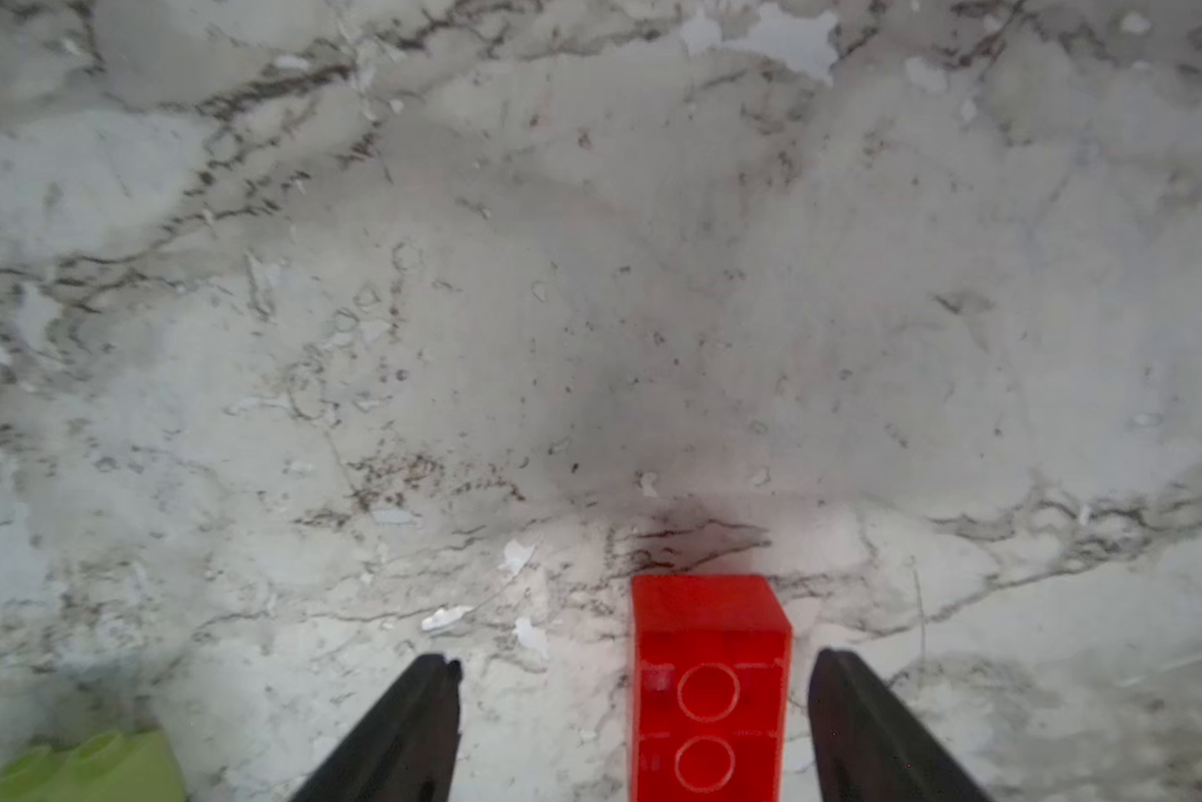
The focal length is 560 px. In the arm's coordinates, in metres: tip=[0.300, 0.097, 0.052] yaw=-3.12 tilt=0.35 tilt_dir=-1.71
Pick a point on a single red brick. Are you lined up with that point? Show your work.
Single red brick: at (707, 708)
Where the gripper would land: (614, 587)
Error right in the picture ≈ 0.019 m
Error up in the picture ≈ -0.017 m
Picture right, in the arm's axes = (cos(yaw), sin(yaw)) = (cos(-3.12), sin(-3.12)) = (-1.000, -0.022)
Picture up, in the arm's axes = (-sin(yaw), cos(yaw)) = (0.022, -1.000)
Move = error right × picture right + error up × picture up = 0.019 × (-1.000, -0.022) + (-0.017) × (0.022, -1.000) = (-0.019, 0.017) m
Target = tip + move = (0.300, 0.097) + (-0.019, 0.017) = (0.281, 0.114) m
Length of the move = √((-0.019)² + 0.017²) = 0.025 m
Lined up (within 0.02 m)? 0.025 ≥ 0.02, so no
